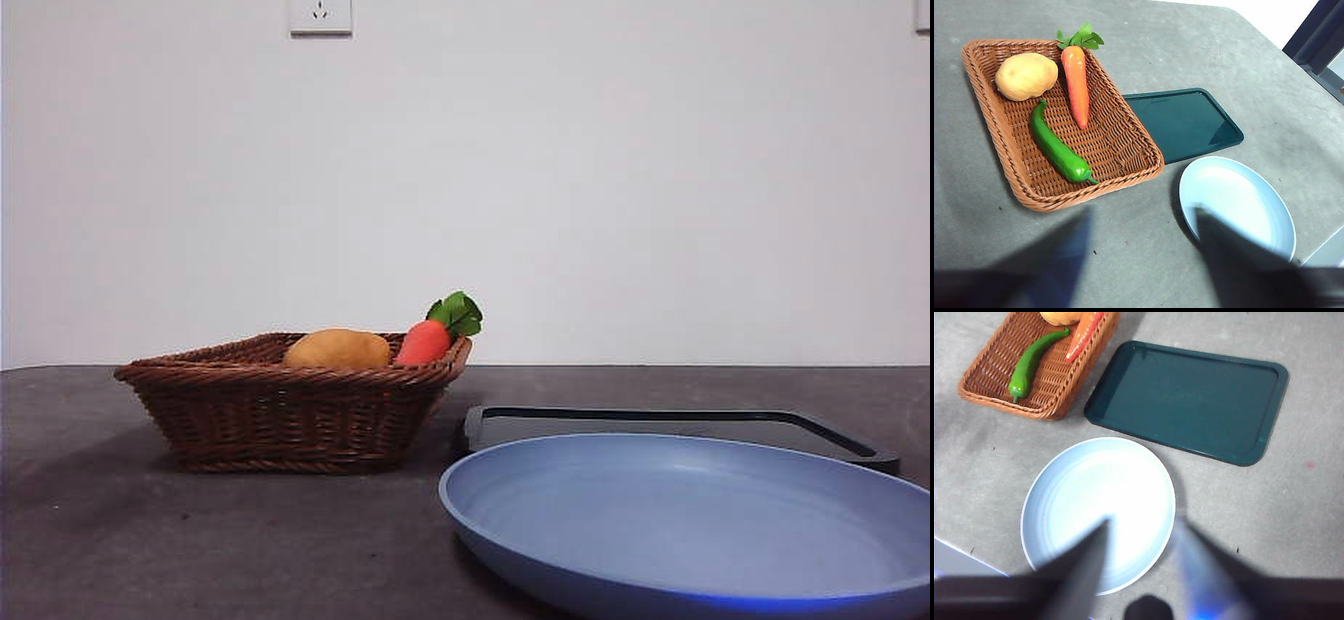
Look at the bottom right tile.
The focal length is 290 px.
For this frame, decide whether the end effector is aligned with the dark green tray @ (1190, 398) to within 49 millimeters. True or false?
False
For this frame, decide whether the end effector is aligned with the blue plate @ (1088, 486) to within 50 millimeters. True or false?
False
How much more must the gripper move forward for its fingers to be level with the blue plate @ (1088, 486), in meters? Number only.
0.254
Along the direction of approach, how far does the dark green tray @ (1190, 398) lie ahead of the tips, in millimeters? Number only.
315
